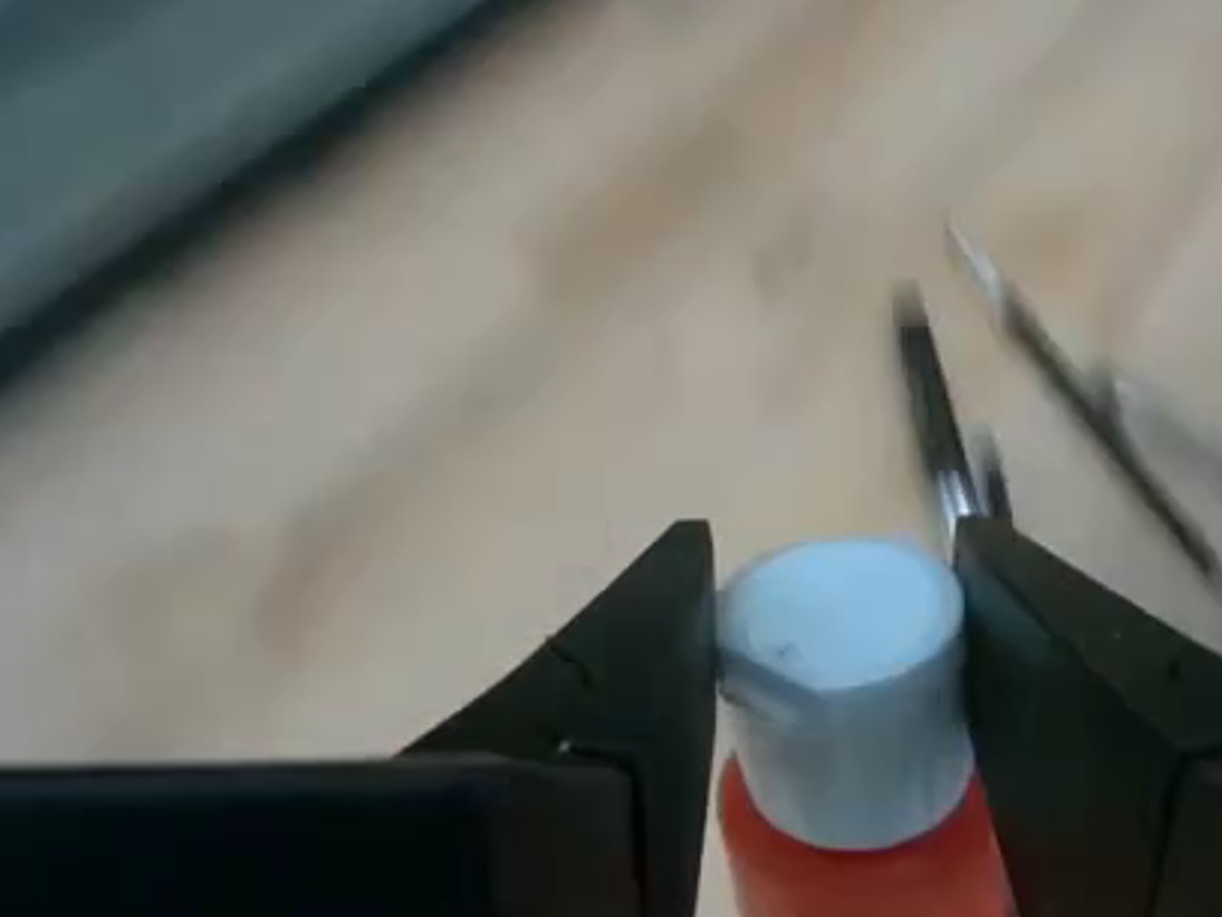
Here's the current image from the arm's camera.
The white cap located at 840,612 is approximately 2.1 centimeters in width.
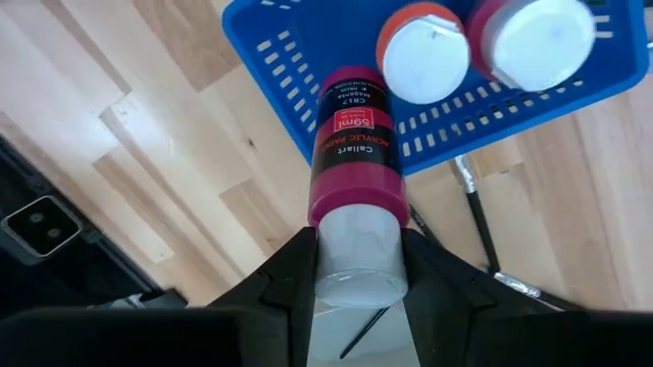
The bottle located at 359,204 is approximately 3.1 centimeters in width.
